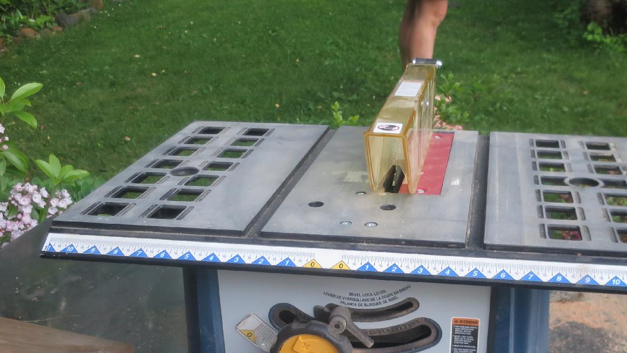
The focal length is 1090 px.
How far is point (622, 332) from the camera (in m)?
1.41
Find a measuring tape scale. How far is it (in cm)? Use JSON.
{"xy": [391, 263], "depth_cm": 101.2}
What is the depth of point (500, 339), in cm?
109.2
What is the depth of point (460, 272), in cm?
100.3
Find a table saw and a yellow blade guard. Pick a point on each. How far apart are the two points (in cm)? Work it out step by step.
Table saw: pixel (382, 280), depth ≈ 107.4 cm
Yellow blade guard: pixel (402, 130), depth ≈ 106.3 cm
Offset across the image ≈ 14.7 cm
Depth offset = 107.4 - 106.3 = 1.1 cm
Distance = √(offset across the image² + depth offset²) = √(14.7² + 1.1²) = 14.7 cm
